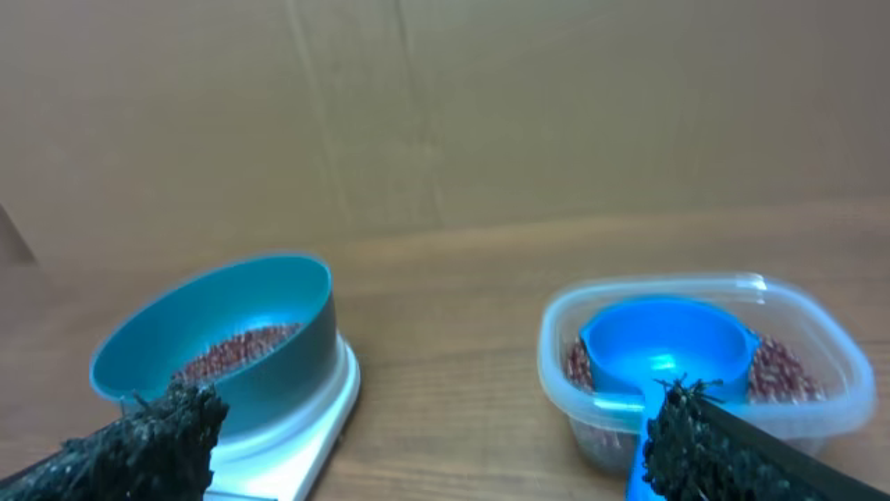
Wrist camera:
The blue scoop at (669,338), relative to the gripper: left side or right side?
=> The answer is right.
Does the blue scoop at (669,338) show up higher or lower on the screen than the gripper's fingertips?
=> The blue scoop at (669,338) is higher in the picture.
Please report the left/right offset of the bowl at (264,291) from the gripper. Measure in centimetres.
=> About 16.0 centimetres left, I think.
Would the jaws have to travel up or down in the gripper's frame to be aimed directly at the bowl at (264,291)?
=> The gripper should go down.
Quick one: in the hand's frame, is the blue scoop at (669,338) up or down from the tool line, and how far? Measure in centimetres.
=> Move the gripper 10.5 centimetres down.
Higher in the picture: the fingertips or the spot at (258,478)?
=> In the picture, the fingertips appear higher than the spot at (258,478).
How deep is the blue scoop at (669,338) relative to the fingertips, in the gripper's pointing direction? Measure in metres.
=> Roughly 0.173 metres ahead of the tips.
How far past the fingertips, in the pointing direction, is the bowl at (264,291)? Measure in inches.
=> 10.9 inches from the fingertips.
